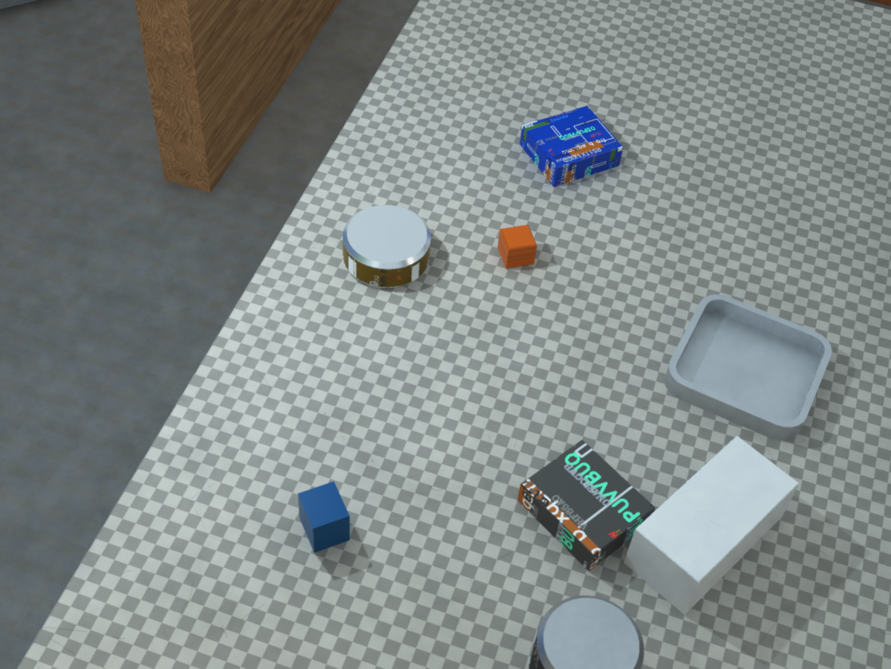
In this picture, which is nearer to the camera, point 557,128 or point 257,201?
point 557,128

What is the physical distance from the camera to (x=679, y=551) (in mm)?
945

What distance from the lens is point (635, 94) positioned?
1.383 m

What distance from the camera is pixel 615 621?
84.3cm

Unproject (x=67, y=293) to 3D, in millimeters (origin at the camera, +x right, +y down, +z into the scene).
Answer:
(-649, -70, 2097)

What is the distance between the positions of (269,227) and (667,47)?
988 millimetres

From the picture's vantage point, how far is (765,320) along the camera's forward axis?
1154 mm

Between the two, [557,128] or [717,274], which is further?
[557,128]

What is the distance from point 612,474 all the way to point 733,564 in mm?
122

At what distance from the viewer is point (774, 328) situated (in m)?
1.155

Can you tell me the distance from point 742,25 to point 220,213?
109.6 cm

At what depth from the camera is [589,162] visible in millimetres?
1274

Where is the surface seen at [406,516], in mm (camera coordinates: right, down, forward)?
(-32, 151, 1014)

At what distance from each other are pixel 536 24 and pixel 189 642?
2.802 ft

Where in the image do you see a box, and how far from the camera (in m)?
(710, 524), 0.962 m

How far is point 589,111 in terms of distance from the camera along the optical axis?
1.315 metres

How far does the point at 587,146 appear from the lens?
50.33 inches

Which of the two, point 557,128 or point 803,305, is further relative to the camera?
point 557,128
